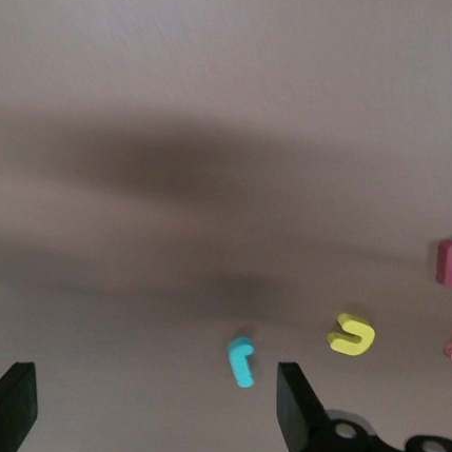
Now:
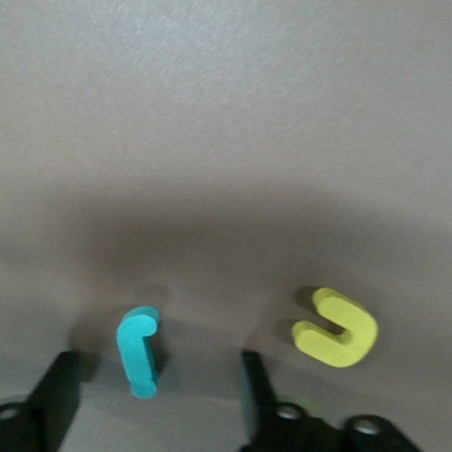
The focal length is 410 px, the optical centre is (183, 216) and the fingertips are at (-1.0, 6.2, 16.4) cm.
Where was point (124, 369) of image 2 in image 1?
[233, 372]
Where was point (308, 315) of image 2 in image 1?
[335, 329]
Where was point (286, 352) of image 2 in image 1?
[323, 350]
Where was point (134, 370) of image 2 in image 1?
[240, 373]
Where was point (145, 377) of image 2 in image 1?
[246, 375]
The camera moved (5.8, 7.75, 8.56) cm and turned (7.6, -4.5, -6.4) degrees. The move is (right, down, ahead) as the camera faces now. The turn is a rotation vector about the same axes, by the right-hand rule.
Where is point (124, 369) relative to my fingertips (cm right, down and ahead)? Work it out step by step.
Same point in image 1: (233, 372)
Lens distortion: small
With the camera's turn undone = (233, 372) rotated by (-7.6, 4.5, 6.4) degrees = (248, 447)
Parallax in x = 248 - 124 = 124 px
Pixels from centre = 248 - 183 = 65 px
Depth = (focal length × move right - pixels from centre × move ahead) / parallax = (410 × 5.8 - 65 × 8.56) / 124 = (2378 - 556.4) / 124 = 1821.6 / 124 = 14.7 cm
Right of the camera = (x - centre x) × depth / focal length = (124 - 183) × 14.7 / 410 = -2.1 cm
Down from the camera = (y - centre y) × depth / focal length = (369 - 216) × 14.7 / 410 = 5.5 cm
From the fingertips = (right, down, depth) - fingertips = (-2.1, 5.5, 14.7) - (-1.0, 6.2, 16.4) = (-1.1, -0.7, -1.7) cm
If I closed now, would that point be between the fingertips? yes
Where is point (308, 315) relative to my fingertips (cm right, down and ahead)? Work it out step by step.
Same point in image 1: (335, 329)
Lens distortion: small
With the camera's turn undone = (335, 329) rotated by (-7.6, 4.5, 6.4) degrees = (364, 415)
Parallax in y = 415 - 315 = 100 px
Pixels from centre = 415 - 216 = 199 px
Depth = (focal length × move down - pixels from centre × move ahead) / parallax = (410 × 7.75 - 199 × 8.56) / 100 = (3177.5 - 1703.44) / 100 = 1474.06 / 100 = 14.7 cm
Right of the camera = (x - centre x) × depth / focal length = (308 - 183) × 14.7 / 410 = 4.5 cm
Down from the camera = (y - centre y) × depth / focal length = (315 - 216) × 14.7 / 410 = 3.5 cm
From the fingertips = (right, down, depth) - fingertips = (4.5, 3.5, 14.7) - (-1.0, 6.2, 16.4) = (5.5, -2.7, -1.7) cm
If I closed now, would that point be between the fingertips? no
